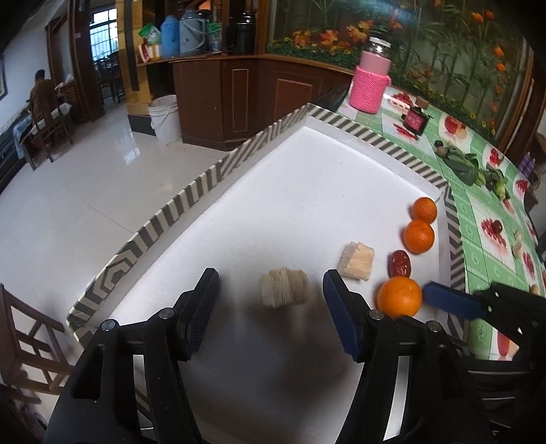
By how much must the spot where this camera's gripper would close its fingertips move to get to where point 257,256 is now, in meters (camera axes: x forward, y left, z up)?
(0.017, 0.009, 0.011)

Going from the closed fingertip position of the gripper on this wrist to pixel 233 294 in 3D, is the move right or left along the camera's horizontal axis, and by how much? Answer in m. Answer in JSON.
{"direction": "left", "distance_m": 0.024}

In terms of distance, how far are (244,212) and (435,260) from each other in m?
0.198

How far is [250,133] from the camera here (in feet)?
4.925

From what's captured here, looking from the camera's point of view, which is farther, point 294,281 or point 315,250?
point 315,250

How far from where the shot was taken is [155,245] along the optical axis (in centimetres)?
12.2

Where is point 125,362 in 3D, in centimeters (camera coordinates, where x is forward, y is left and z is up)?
(5.2, 5.5, -5.3)

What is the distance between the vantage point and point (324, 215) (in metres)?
0.180

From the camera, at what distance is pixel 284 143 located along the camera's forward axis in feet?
0.769

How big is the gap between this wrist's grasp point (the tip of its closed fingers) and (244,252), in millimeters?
29

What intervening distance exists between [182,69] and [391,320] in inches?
63.04

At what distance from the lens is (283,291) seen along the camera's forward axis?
106 millimetres

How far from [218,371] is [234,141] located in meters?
1.578

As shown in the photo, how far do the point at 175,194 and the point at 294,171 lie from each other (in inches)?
46.90

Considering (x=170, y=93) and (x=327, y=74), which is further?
(x=170, y=93)

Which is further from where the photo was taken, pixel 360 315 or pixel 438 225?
pixel 438 225

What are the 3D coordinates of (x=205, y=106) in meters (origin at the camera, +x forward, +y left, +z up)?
(1.254, 0.449, 0.815)

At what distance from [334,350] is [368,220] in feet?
0.398

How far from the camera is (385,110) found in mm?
453

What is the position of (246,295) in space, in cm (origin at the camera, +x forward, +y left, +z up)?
(13.1, 1.5, -4.7)

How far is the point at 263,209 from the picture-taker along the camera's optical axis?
0.173 meters

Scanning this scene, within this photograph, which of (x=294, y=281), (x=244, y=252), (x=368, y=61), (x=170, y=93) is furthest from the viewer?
(x=170, y=93)

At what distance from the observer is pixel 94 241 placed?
3.063ft

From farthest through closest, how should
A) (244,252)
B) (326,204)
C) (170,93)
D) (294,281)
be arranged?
1. (170,93)
2. (326,204)
3. (244,252)
4. (294,281)

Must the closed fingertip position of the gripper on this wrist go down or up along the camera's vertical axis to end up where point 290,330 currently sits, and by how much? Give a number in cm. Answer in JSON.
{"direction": "down", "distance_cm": 3.3}

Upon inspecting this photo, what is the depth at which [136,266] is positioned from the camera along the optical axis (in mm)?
111

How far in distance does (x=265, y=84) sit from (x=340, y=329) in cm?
145.0
